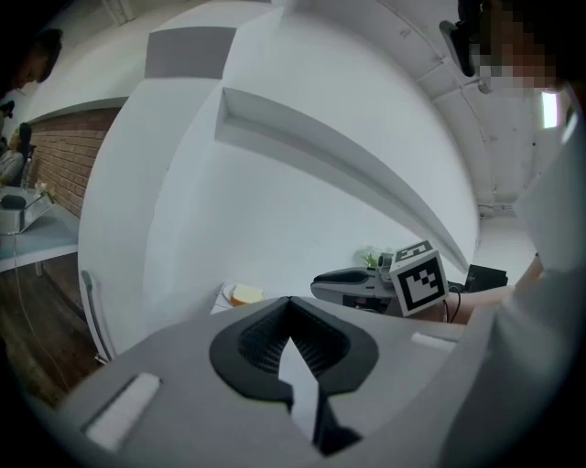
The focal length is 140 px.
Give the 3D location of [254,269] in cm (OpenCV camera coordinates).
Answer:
(-16.3, 15.8, 56.8)

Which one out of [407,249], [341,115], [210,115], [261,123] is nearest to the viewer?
[407,249]

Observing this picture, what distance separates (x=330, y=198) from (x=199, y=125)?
610 millimetres

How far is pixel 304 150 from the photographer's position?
0.594 m

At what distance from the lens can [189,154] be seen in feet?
1.181

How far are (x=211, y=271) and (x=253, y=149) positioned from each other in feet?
1.812

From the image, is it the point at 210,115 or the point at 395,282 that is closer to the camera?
the point at 395,282

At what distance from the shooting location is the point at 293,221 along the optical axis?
1.981 ft

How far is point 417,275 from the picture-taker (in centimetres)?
12.0

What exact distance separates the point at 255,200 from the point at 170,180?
31.3cm

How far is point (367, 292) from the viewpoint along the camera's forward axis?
0.541ft

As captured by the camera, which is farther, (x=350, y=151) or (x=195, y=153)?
(x=350, y=151)

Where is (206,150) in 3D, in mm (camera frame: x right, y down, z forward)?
(-347, -334, 459)

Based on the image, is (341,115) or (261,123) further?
(261,123)

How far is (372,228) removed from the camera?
0.736 meters

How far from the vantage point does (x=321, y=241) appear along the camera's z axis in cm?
64.9

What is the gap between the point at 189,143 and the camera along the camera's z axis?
0.334 meters

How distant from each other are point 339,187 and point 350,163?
0.154 meters

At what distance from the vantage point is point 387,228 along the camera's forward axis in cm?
77.7

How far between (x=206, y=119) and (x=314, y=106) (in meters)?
0.405

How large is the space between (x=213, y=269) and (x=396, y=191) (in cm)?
107.1

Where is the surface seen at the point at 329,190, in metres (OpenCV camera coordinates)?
(0.179, -0.203, 0.642)

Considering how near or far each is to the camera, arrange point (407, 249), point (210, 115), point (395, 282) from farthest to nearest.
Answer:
point (210, 115)
point (407, 249)
point (395, 282)
